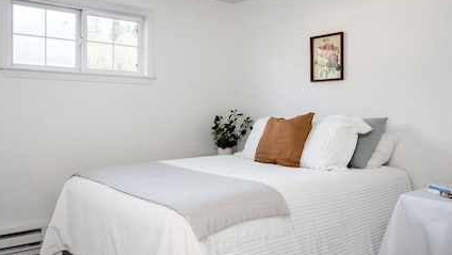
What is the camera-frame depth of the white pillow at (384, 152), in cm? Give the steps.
Edges: (392, 134), (373, 168)
Actual size across the view ≈ 30.3 cm
Apparent size = √((392 - 373)² + (168 - 134)²) = 39 px
Focal length ≈ 400 px
Depth = focal length · actual size / apparent size = 400 · 30.3 / 39 = 310.8 cm
